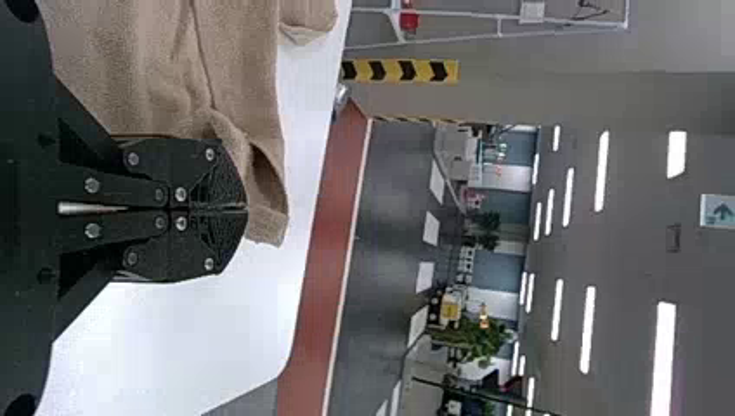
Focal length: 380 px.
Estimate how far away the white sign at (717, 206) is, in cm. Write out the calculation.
Real size: about 21.8 cm
Edge pixels: (717, 195), (717, 227)
Size in the image = 227 - 195 = 32 px
Distance from the camera = focal length * real size / size in the image = 380 * 21.8 / 32 = 258.9 cm
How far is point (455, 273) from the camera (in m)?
13.831
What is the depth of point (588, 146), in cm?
709.7
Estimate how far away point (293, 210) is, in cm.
51.4
